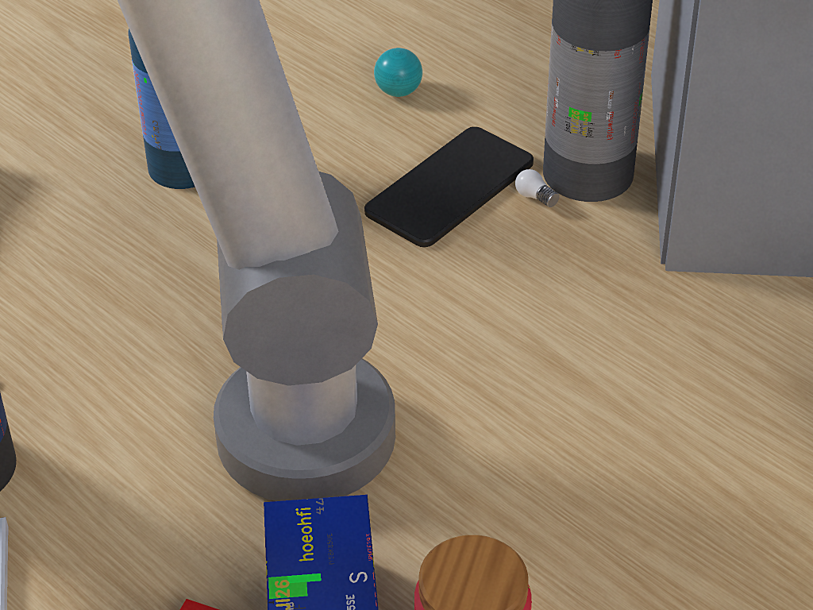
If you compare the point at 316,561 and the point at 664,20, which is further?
the point at 664,20

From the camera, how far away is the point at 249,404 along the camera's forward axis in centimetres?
119.6

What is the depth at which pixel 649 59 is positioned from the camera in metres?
1.55

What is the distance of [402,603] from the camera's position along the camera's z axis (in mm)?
1115

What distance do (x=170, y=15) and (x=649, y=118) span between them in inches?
25.93

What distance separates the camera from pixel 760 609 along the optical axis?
3.637 ft

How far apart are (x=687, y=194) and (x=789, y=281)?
11.8cm

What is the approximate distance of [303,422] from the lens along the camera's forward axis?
115.3 centimetres

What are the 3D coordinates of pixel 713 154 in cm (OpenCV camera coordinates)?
(22.7, -11.1, 126.0)

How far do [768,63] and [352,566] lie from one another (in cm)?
46.4

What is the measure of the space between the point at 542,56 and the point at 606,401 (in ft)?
1.41

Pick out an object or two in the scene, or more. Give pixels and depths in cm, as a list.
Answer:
- phone (448, 187): 140.7 cm

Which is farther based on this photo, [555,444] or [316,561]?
[555,444]

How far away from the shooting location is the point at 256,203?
1016 millimetres

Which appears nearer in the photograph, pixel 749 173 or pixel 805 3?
pixel 805 3

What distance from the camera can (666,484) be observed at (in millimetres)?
1185

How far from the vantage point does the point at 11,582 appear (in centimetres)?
112.9

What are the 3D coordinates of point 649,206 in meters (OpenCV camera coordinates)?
(0.200, -0.081, 1.400)
